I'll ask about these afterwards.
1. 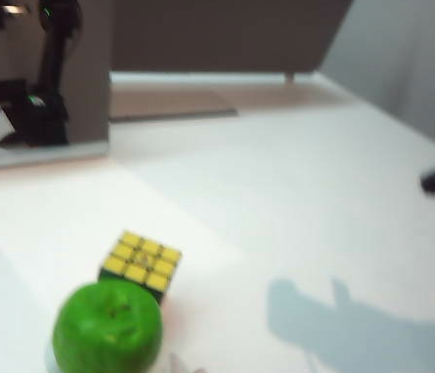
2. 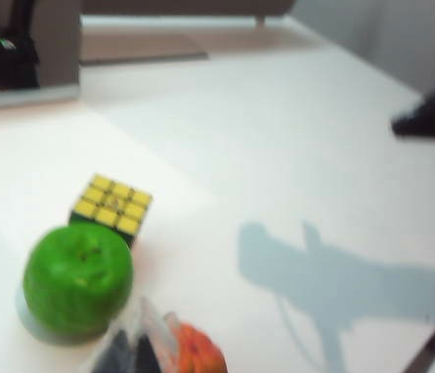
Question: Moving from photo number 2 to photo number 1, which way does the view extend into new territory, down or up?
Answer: Up

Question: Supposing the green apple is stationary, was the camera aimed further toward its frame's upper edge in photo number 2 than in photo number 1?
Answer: No

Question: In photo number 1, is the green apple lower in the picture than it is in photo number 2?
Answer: Yes

